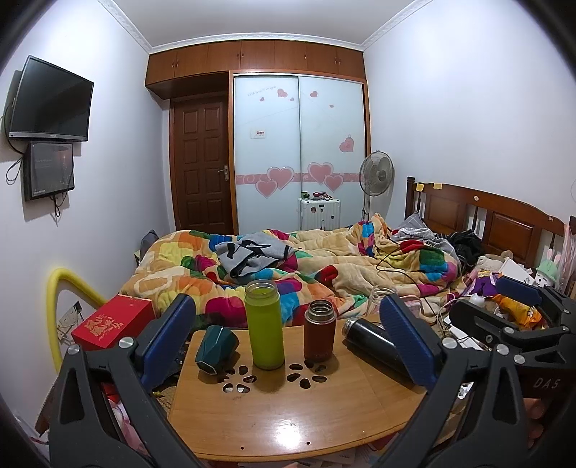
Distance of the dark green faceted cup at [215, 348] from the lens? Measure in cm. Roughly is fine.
36 cm
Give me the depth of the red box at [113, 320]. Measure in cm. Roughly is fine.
45 cm
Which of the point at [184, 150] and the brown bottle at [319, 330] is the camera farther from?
The point at [184, 150]
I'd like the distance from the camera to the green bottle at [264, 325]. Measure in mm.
354 mm
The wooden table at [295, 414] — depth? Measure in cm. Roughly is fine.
27 cm
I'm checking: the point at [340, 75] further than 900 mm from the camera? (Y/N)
Y
